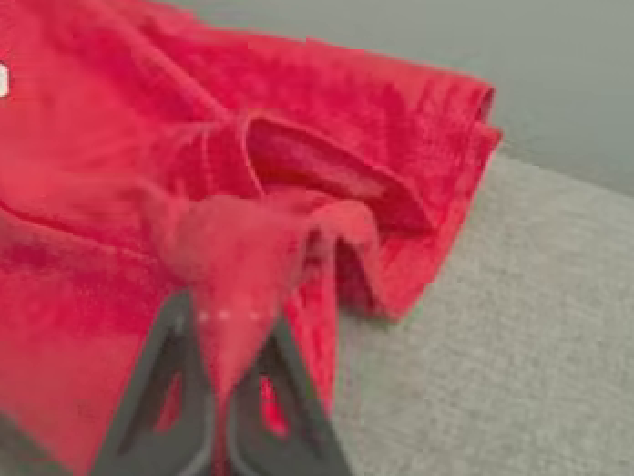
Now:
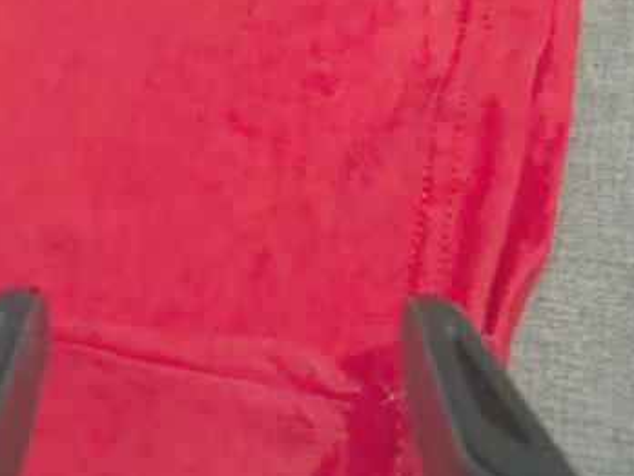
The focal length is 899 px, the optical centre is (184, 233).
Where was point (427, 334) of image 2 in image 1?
moved
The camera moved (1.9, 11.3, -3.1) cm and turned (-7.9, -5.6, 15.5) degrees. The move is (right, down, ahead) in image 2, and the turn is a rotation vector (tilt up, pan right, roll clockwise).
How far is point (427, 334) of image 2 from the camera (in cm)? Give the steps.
In image 1: it moved, so can't triangulate
Depth by eye ≈ 9.7 cm
